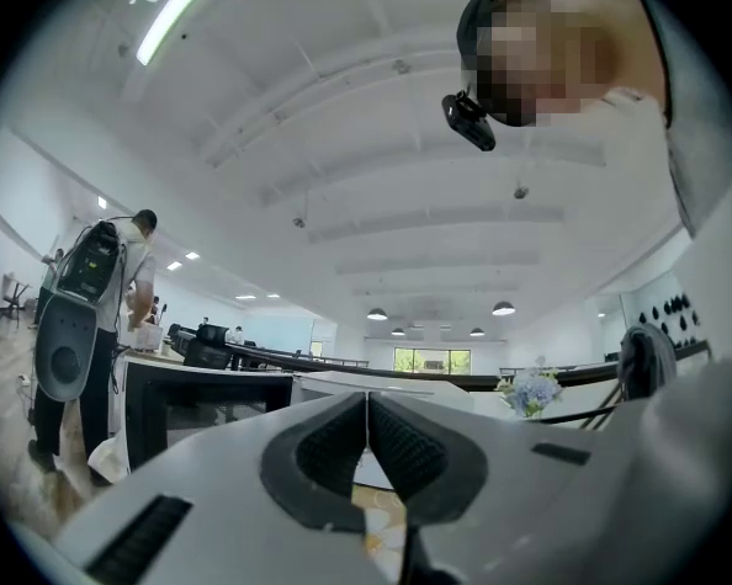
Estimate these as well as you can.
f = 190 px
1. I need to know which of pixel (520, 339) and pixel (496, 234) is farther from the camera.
It's pixel (520, 339).
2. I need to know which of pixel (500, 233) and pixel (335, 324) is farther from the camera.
It's pixel (335, 324).
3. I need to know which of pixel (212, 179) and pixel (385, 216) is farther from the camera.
It's pixel (385, 216).
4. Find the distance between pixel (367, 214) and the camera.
Close to 3.45 metres.
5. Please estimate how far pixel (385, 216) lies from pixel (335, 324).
Estimated: 3.65 metres.
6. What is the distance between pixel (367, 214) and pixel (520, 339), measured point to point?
Straight line: 6.34 metres.
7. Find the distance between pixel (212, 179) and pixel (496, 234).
The distance is about 5.30 metres.
